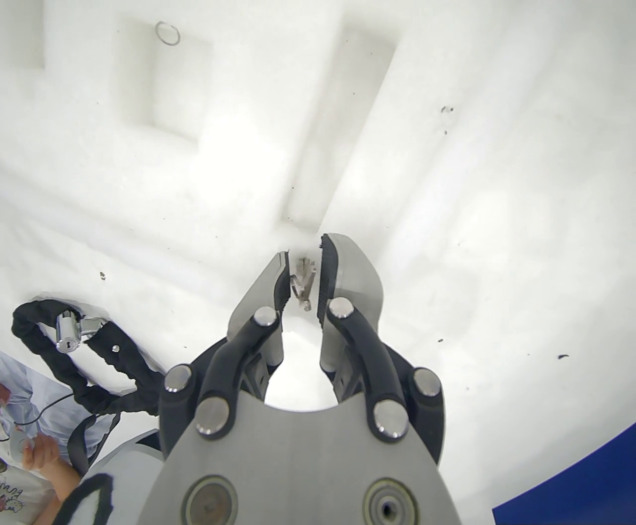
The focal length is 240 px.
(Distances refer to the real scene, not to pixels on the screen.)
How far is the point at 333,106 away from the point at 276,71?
1.15 inches

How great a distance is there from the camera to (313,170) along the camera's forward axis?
0.122 metres

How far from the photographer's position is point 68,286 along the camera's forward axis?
0.799 feet

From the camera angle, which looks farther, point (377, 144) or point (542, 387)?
point (542, 387)

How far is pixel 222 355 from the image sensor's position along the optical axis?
70mm

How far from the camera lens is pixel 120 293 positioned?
0.231 meters

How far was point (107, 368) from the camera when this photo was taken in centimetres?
30.6

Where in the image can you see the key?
[303,284]

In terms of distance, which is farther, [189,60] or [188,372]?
[189,60]

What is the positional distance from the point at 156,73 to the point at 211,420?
0.150 m

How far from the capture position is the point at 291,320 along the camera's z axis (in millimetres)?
203

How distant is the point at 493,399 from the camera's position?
0.643 ft

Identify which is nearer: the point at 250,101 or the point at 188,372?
the point at 188,372

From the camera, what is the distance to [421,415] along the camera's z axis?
6.2 centimetres

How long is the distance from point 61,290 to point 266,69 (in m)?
0.320

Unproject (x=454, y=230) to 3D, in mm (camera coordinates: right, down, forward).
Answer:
(91, -14, 143)

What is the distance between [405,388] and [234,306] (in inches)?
6.42

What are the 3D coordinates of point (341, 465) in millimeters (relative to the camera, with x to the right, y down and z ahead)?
(8, 48, 51)
